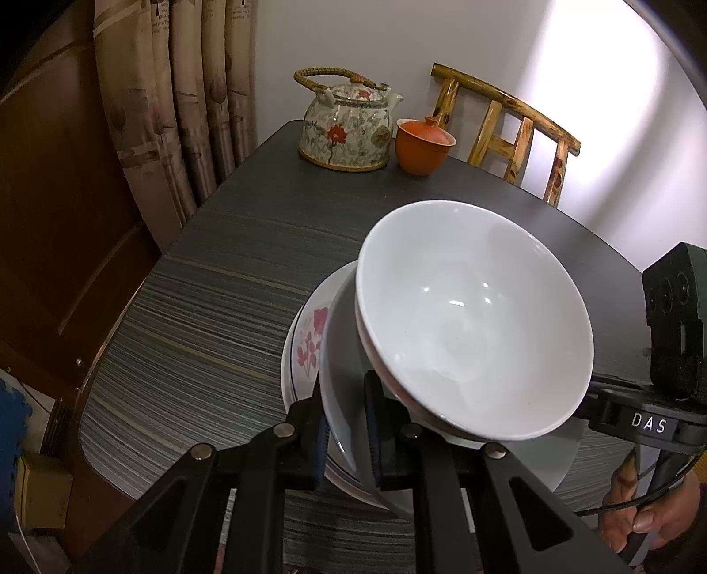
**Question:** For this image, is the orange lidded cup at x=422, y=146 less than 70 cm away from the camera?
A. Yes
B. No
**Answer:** A

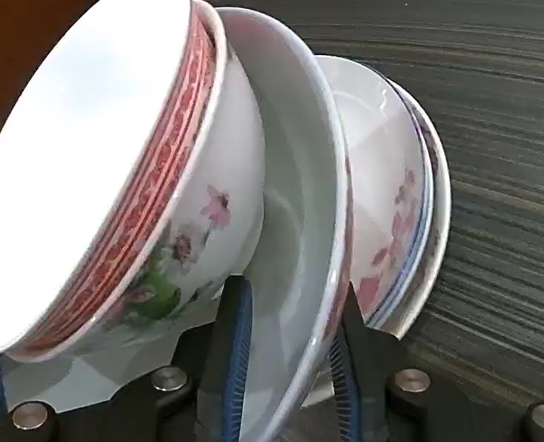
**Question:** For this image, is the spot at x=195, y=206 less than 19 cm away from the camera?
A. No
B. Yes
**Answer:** B

